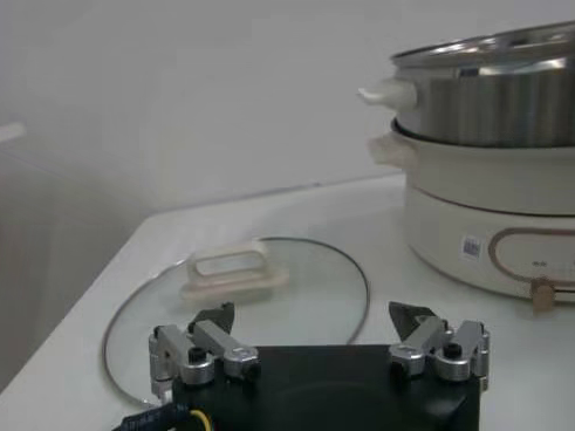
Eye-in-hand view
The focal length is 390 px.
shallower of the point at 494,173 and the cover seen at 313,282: The point at 494,173.
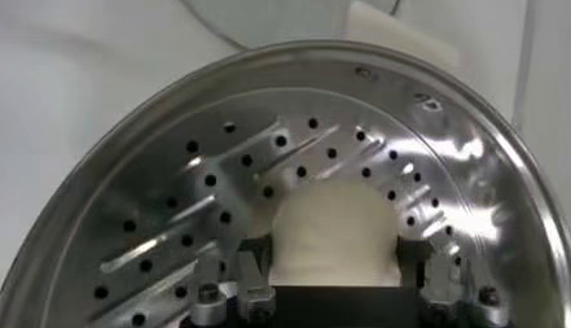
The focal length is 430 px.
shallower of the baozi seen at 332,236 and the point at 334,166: The baozi seen at 332,236.
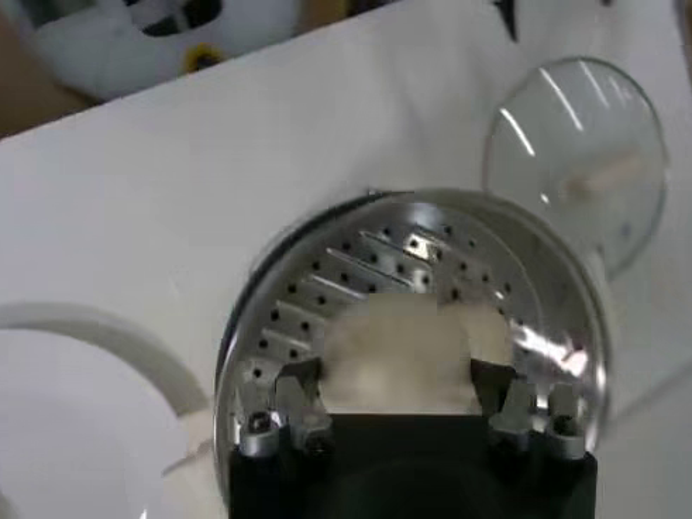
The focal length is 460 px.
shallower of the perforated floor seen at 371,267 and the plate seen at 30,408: The perforated floor.
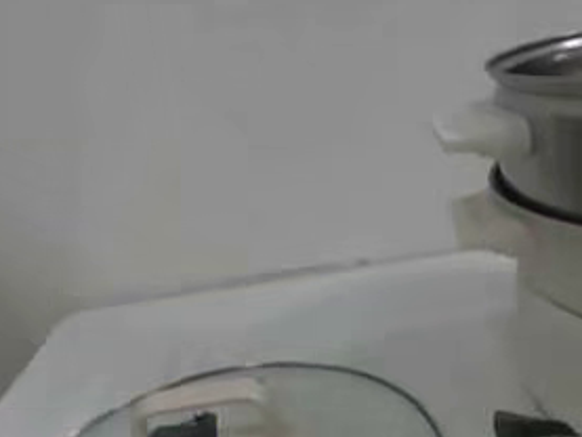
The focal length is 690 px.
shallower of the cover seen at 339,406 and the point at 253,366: The cover seen at 339,406.
